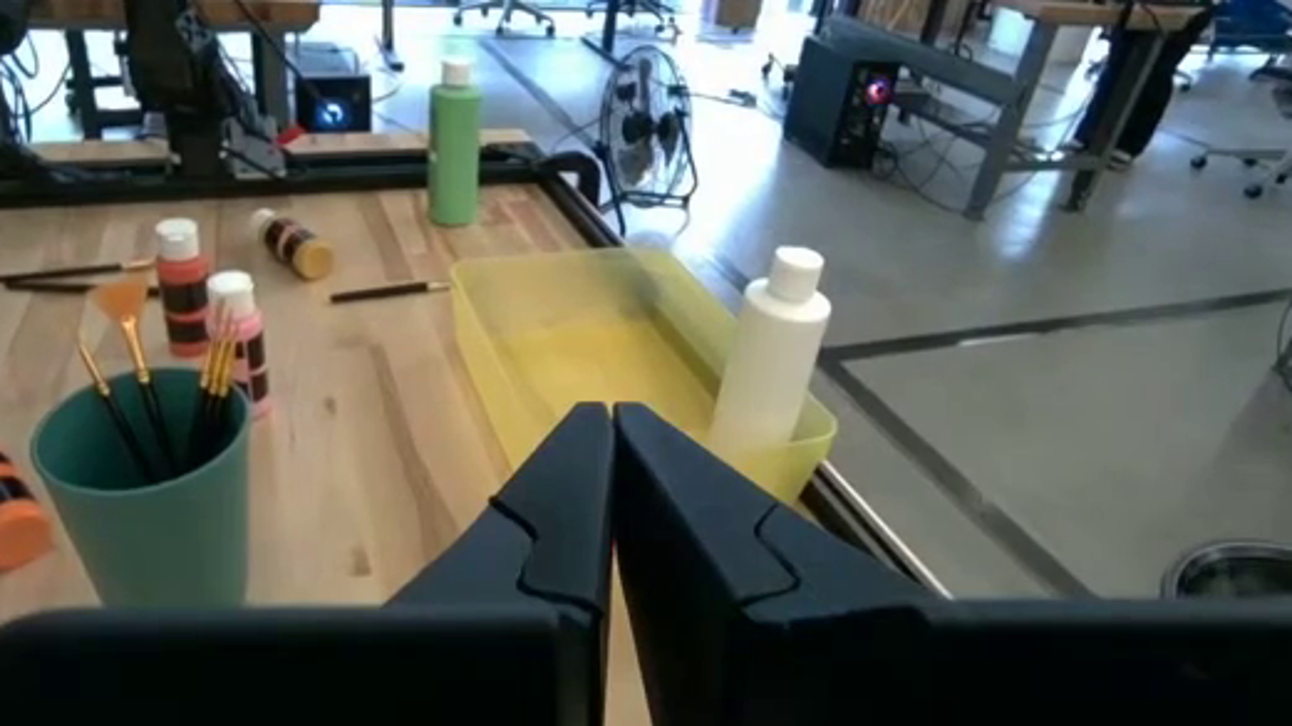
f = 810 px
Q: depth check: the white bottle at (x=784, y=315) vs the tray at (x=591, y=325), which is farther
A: tray
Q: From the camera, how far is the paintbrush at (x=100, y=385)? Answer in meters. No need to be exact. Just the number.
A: 0.36
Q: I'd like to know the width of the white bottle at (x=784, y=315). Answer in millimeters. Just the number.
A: 46
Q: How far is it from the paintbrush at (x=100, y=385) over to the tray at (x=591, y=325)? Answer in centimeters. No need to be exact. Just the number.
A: 39
